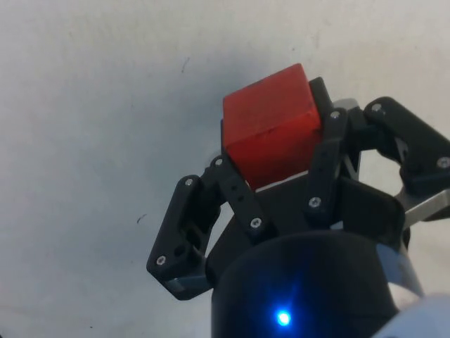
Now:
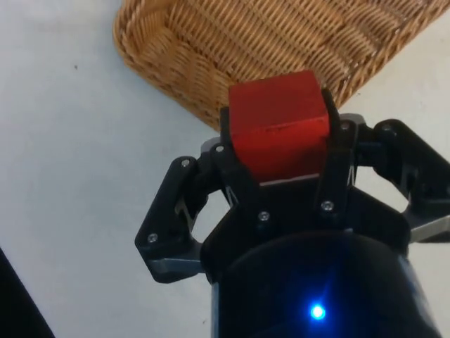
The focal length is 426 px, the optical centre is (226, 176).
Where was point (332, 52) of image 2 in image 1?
out of view
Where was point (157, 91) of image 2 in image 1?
out of view
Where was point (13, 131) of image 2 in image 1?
out of view
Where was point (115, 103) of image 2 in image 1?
out of view
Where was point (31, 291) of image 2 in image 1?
out of view
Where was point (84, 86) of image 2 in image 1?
out of view
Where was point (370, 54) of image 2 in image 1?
out of view
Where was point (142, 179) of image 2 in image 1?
out of view
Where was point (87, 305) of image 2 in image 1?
out of view
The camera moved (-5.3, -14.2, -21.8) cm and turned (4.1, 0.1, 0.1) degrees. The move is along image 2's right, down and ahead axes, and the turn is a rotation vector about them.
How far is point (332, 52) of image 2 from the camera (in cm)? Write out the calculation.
Same point in image 1: out of view, so can't triangulate
Depth by eye ≈ 38.2 cm
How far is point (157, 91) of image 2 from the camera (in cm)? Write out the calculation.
Same point in image 1: out of view, so can't triangulate
Depth by eye ≈ 42.7 cm
